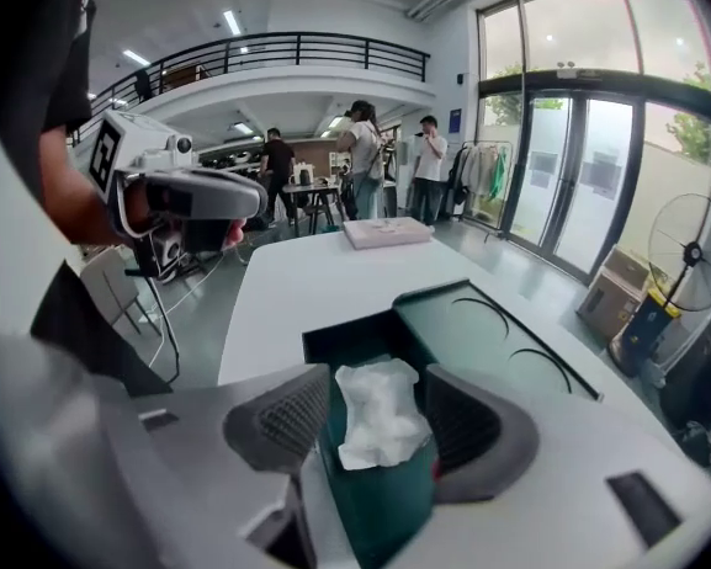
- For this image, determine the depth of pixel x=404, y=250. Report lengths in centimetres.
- 53.6cm
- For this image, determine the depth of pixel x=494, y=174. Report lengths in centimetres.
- 198.5cm
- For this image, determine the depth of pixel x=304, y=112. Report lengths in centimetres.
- 392.6cm
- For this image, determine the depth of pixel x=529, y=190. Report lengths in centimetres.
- 191.6cm
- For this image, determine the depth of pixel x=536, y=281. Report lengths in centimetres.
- 162.4cm
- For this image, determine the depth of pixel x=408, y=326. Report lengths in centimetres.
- 21.4cm
